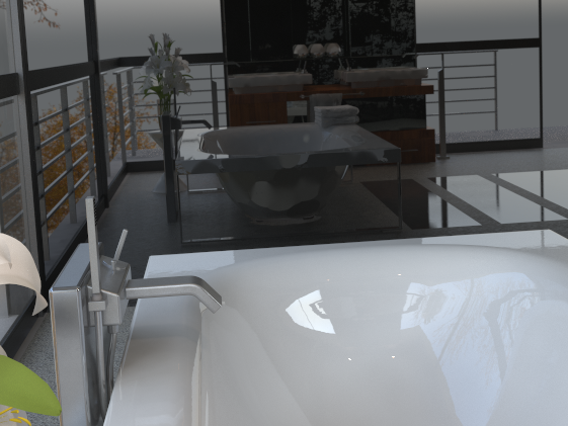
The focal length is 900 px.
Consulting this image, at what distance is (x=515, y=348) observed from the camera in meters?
2.56

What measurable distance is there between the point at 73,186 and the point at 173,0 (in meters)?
0.94

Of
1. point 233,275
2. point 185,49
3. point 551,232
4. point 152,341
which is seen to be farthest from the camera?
point 185,49

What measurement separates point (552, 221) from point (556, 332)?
6.26ft

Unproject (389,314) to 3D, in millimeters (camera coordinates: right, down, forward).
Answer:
(323, 309, 2773)

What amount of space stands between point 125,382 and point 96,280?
22cm

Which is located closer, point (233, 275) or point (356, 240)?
point (233, 275)

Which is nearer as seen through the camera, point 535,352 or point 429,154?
point 535,352

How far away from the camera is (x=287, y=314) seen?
2702 mm

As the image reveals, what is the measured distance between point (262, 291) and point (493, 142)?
1.86 metres

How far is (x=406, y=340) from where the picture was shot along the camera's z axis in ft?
9.05

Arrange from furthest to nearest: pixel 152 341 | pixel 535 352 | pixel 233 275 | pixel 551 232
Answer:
1. pixel 551 232
2. pixel 233 275
3. pixel 535 352
4. pixel 152 341

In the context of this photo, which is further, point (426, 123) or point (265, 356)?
point (426, 123)

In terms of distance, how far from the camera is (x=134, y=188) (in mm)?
4025

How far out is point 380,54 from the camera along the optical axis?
4.01 m

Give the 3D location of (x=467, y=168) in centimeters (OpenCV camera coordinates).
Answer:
(85, -21, 414)

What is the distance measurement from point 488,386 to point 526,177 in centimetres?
180

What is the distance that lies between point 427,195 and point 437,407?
5.41 feet

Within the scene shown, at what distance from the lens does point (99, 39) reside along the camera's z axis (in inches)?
153

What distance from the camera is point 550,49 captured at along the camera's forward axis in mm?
4066

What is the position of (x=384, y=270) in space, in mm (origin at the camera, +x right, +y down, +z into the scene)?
(309, 177, 2784)

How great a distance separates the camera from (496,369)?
102 inches

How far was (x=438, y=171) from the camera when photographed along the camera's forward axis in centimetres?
413
